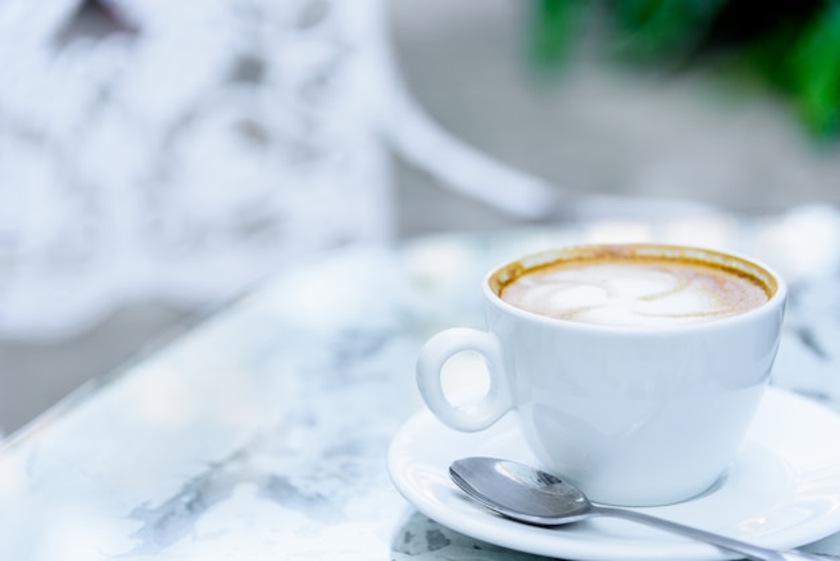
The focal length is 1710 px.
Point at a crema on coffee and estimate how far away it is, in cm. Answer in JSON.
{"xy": [635, 290], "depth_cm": 55.0}
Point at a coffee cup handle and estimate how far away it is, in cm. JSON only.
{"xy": [435, 385], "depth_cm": 52.1}
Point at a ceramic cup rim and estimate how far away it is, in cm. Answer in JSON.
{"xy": [651, 250], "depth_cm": 58.8}
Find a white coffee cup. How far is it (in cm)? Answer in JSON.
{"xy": [619, 384], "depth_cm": 50.2}
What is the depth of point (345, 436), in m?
0.600
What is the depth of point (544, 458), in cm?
53.5
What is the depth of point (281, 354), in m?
0.687
